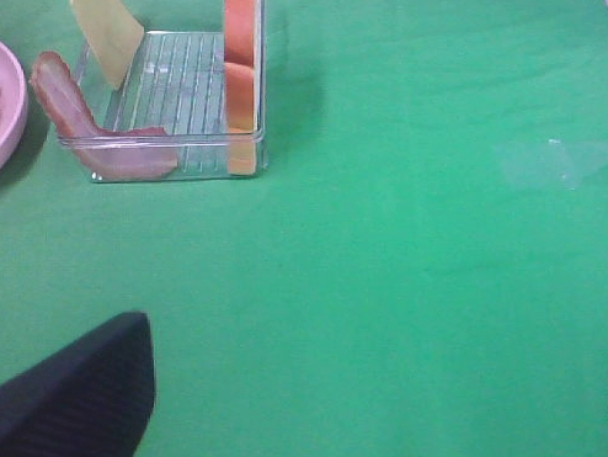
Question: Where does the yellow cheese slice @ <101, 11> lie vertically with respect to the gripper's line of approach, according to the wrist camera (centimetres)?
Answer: up by 4

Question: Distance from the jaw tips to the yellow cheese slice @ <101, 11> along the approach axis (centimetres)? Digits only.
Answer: 39

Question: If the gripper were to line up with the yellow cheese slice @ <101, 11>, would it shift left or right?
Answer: left

